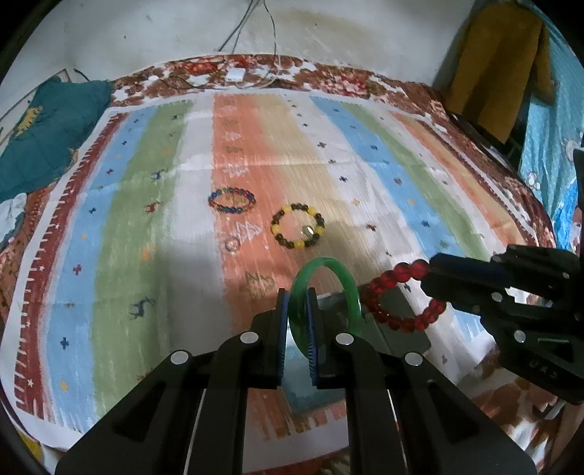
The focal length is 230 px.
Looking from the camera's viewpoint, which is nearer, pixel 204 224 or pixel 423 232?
pixel 204 224

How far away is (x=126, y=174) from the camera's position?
0.325m

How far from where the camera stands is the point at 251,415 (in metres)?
0.165

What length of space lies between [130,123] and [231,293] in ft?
1.908

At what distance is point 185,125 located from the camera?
1.454 ft

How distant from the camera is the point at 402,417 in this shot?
48 mm

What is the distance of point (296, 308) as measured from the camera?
0.376 ft

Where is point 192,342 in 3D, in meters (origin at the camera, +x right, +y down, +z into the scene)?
(-0.108, 0.105, 0.199)

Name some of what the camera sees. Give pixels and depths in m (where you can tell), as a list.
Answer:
- wall (145, 33)
- striped cloth (255, 154): 0.408 m

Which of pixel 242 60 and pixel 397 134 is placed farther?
pixel 242 60

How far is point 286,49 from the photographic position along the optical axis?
2.463ft

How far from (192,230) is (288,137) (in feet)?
1.012

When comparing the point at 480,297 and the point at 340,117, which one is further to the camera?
the point at 340,117

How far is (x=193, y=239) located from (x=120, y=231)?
12.6 centimetres

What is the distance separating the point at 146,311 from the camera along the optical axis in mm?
203

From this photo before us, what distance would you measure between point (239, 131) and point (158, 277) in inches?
14.42

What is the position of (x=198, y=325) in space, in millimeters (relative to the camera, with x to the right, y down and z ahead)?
(-104, 89, 212)

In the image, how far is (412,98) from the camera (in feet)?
2.859
